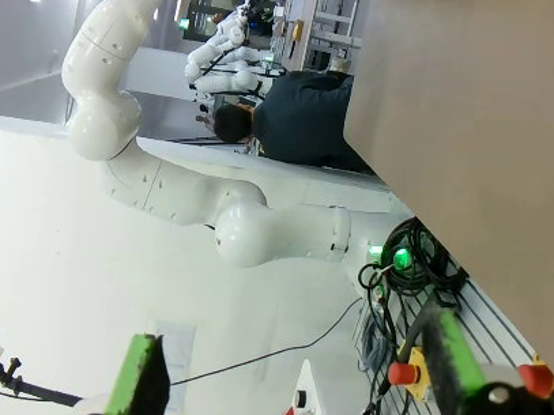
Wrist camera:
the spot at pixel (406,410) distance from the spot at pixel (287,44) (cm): 309.6
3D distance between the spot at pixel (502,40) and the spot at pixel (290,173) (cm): 138.4
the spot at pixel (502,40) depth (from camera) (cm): 49.2
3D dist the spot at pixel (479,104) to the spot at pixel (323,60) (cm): 337.3
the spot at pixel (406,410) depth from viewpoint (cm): 84.9
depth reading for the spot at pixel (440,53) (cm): 65.4
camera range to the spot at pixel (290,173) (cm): 186.0
